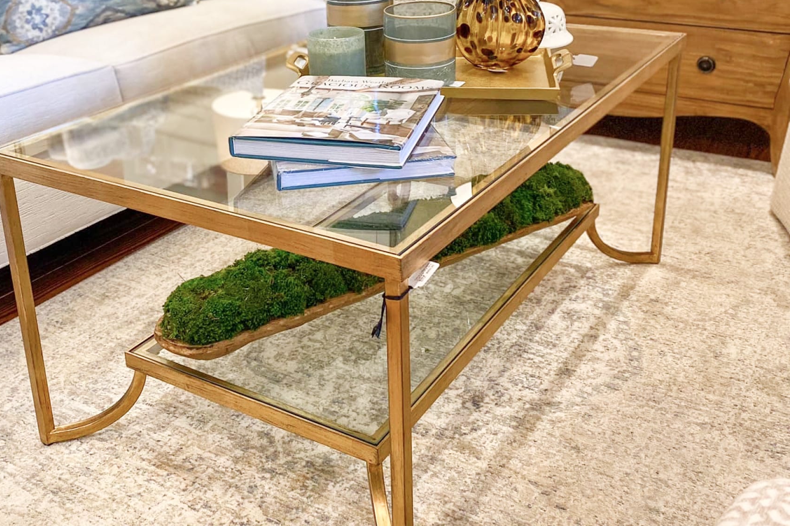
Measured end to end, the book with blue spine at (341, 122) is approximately 0.33 m.
